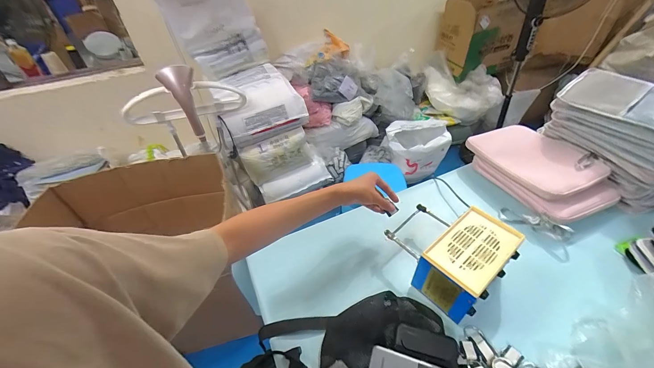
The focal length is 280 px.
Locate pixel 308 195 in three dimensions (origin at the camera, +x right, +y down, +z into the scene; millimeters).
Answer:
(-35, 23, 536)

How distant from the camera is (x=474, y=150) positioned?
0.82 m

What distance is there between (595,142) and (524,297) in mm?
483

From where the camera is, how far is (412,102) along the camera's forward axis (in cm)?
185.6

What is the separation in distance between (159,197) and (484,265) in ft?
3.97

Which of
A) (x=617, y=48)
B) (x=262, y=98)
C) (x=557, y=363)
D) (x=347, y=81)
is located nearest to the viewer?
(x=557, y=363)

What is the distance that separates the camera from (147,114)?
1.06 metres

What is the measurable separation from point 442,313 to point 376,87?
5.139 ft

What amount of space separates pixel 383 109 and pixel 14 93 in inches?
73.37

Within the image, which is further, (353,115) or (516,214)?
(353,115)

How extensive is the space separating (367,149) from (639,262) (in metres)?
1.23

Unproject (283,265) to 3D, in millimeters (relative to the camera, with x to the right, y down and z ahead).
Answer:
(-99, 186, 637)

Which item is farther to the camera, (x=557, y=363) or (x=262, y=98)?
(x=262, y=98)

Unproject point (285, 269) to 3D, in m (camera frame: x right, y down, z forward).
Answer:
(-0.094, 0.192, 0.631)

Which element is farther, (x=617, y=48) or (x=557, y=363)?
(x=617, y=48)

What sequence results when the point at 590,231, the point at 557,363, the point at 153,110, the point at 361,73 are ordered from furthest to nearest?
the point at 361,73, the point at 153,110, the point at 590,231, the point at 557,363

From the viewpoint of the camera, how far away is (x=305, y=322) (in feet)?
1.77

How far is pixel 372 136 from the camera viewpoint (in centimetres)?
180.7

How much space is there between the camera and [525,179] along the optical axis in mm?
703

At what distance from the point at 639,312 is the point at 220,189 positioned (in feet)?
4.06

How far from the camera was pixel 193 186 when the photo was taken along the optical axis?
1.17 meters

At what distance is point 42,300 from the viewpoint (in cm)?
19.5

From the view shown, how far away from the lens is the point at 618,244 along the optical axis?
2.120ft
